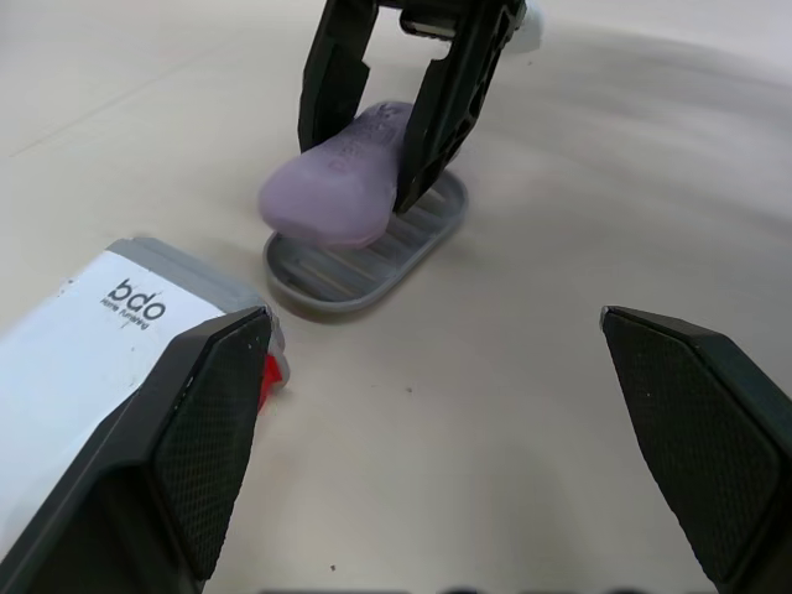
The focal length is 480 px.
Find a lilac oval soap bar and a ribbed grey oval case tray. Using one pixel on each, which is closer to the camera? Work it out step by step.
Lilac oval soap bar: at (331, 201), depth ≈ 14.9 cm
Ribbed grey oval case tray: at (373, 271), depth ≈ 17.8 cm
Compare the depths: 14.9 < 17.8
Closer: lilac oval soap bar
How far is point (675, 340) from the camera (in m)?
0.078
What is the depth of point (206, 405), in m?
0.069
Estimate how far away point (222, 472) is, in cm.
7.3
